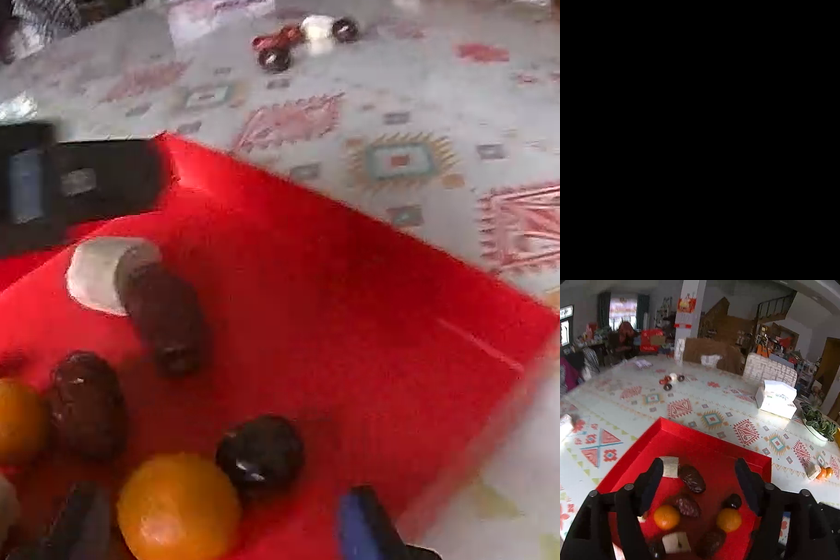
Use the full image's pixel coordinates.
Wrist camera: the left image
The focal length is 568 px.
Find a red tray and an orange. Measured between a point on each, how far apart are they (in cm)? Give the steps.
Red tray: pixel (414, 305), depth ≈ 21.3 cm
Orange: pixel (179, 514), depth ≈ 14.5 cm
Gap across the image ≈ 10.6 cm
Depth gap = 21.3 - 14.5 = 6.8 cm
Total distance = sqrt(gap across the image^2 + depth gap^2) = sqrt(10.6^2 + 6.8^2) = 12.6 cm
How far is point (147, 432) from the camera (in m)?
0.20
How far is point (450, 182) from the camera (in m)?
0.27
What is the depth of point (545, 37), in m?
0.41
